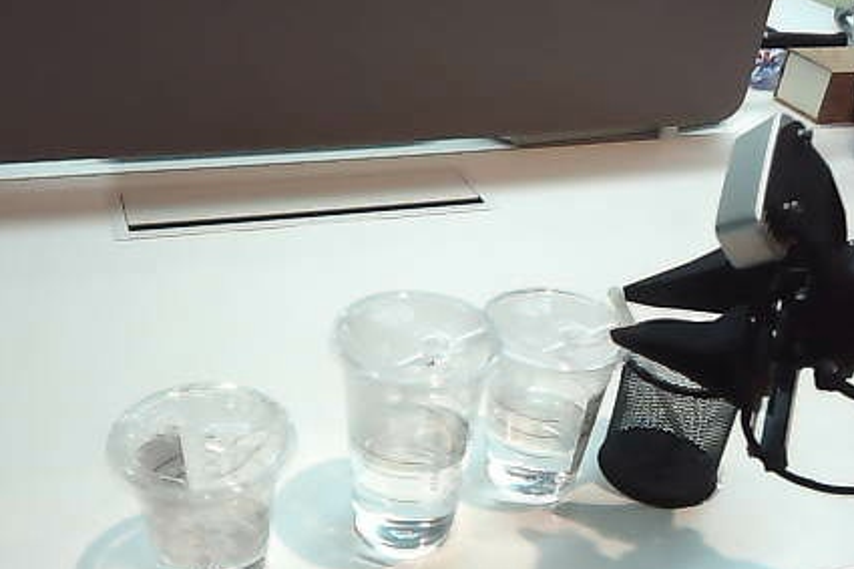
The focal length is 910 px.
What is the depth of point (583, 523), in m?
0.607
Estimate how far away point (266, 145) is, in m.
1.031
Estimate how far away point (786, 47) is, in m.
1.444
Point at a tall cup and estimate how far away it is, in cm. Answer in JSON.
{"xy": [416, 350], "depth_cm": 49.5}
